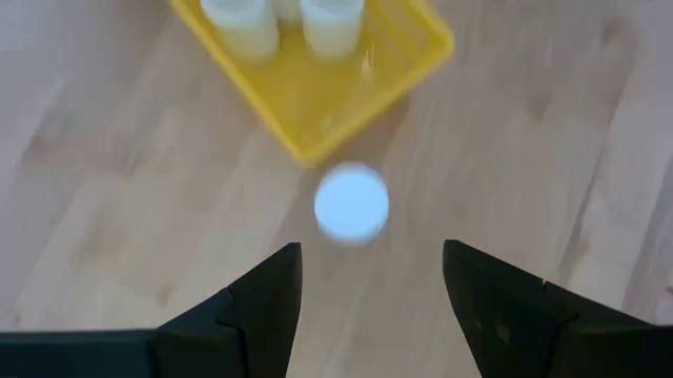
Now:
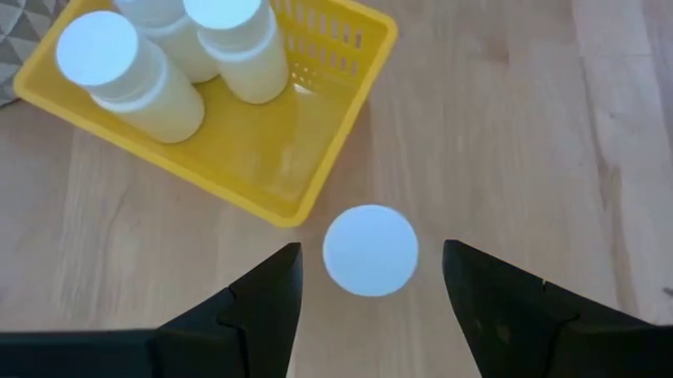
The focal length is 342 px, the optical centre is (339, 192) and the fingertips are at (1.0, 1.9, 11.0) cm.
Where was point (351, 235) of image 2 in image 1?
[342, 192]
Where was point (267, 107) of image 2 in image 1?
[328, 65]
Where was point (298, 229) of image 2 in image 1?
[307, 171]
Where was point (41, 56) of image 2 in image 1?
out of view
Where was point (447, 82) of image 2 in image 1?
[481, 111]
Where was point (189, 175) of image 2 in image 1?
[243, 87]
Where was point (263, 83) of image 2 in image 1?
[332, 44]
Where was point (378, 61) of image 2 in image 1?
[427, 66]
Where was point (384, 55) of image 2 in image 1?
[434, 63]
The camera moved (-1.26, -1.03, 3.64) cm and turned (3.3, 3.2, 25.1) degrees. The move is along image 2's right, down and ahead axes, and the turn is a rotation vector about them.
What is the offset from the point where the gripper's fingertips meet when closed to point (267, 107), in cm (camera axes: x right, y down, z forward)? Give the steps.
Match in image 1: (328, 65)
Lens distortion: small
Without the rotation = (328, 65) rotated by (-3.3, -3.2, -25.1) degrees = (262, 106)
Shift in x = 262 − 267 = -5 px, too small to triangulate
Estimated depth ≈ 21.6 cm
Right of the camera = (x − centre x) × depth / focal length = (267 − 339) × 21.6 / 342 = -4.5 cm
Down from the camera = (y − centre y) × depth / focal length = (107 − 192) × 21.6 / 342 = -5.4 cm
From the fingertips = (right, down, depth) − fingertips = (-4.5, -5.4, 21.6) − (1.0, 1.9, 11.0) = (-5.5, -7.3, 10.6) cm
Is that point where the fingertips would close? no
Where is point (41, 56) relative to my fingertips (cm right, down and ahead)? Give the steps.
Match in image 1: out of view, so can't triangulate
Estimated depth ≈ 16.0 cm
Right of the camera ≈ -14.1 cm
Down from the camera ≈ -6.5 cm
From the fingertips = (right, down, depth) − fingertips = (-14.1, -6.5, 16.0) − (1.0, 1.9, 11.0) = (-15.1, -8.4, 5.0) cm
Is that point where the fingertips would close? no
